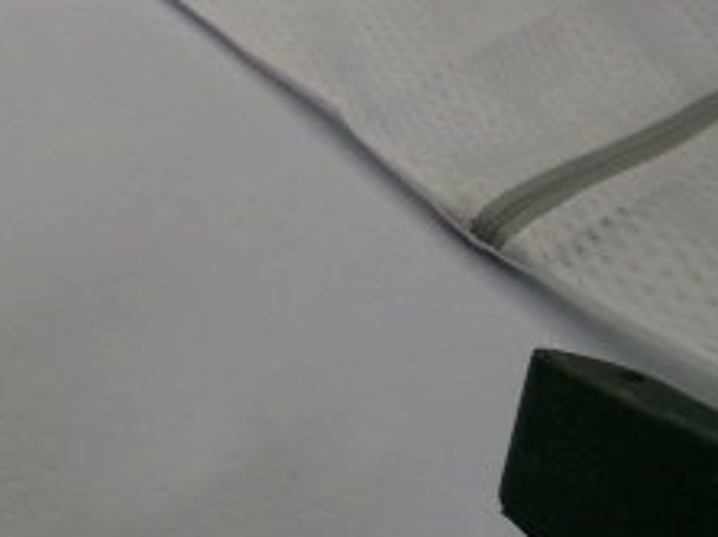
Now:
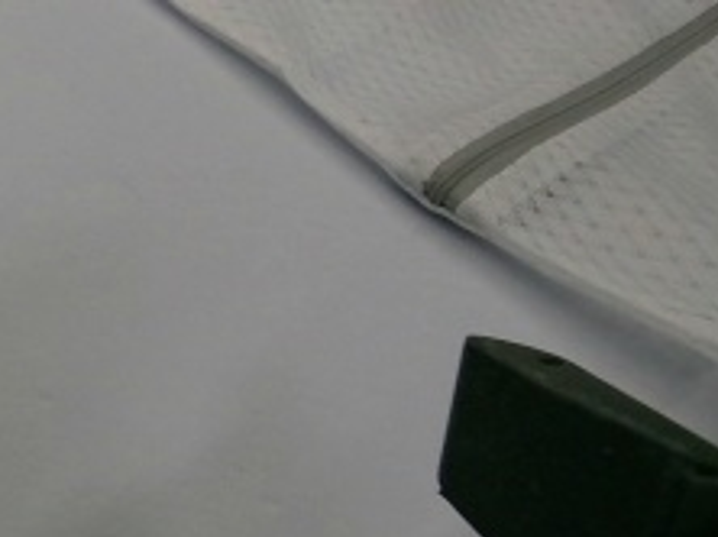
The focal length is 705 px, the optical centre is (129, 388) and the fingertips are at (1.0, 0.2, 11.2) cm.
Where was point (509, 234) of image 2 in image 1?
[553, 272]
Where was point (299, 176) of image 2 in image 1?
[350, 209]
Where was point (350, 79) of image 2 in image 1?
[403, 122]
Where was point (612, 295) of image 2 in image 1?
[654, 334]
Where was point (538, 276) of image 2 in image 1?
[580, 312]
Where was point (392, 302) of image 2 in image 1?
[438, 331]
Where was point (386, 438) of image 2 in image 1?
[431, 461]
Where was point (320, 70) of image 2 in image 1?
[374, 112]
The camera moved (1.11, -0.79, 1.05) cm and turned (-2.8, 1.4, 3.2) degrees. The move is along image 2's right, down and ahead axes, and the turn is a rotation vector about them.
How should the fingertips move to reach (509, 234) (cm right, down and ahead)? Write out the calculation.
Same point in image 1: (553, 272)
Lens distortion: small
Without the rotation = (553, 272) rotated by (2.8, -1.4, -3.2) degrees = (526, 215)
Parallax in y = 215 - 234 = -19 px
Pixels from centre = 215 - 388 = -173 px
Depth = (focal length * move down - pixels from centre * move ahead) / parallax = (705 * (-0.79) - (-173) * 1.05) / (-19) = (-556.95 - (-181.65)) / (-19) = -375.3 / (-19) = 19.8 cm
Right of the camera = (x - centre x) * depth / focal length = (509 - 129) * 19.8 / 705 = 10.7 cm
Down from the camera = (y - centre y) * depth / focal length = (234 - 388) * 19.8 / 705 = -4.3 cm
From the fingertips = (right, down, depth) - fingertips = (10.7, -4.3, 19.8) - (1.0, 0.2, 11.2) = (9.7, -4.5, 8.6) cm
Between the fingers? no
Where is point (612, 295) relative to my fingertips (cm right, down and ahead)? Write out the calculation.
Same point in image 1: (654, 334)
Lens distortion: small
Without the rotation = (654, 334) rotated by (2.8, -1.4, -3.2) degrees = (626, 272)
Parallax in y = 272 - 295 = -23 px
Pixels from centre = 272 - 388 = -116 px
Depth = (focal length * move down - pixels from centre * move ahead) / parallax = (705 * (-0.79) - (-116) * 1.05) / (-23) = (-556.95 - (-121.8)) / (-23) = -435.15 / (-23) = 18.9 cm
Right of the camera: about 13.1 cm
Down from the camera: about -2.5 cm
From the fingertips = (right, down, depth) - fingertips = (13.1, -2.5, 18.9) - (1.0, 0.2, 11.2) = (12.1, -2.7, 7.7) cm
Between the fingers? no
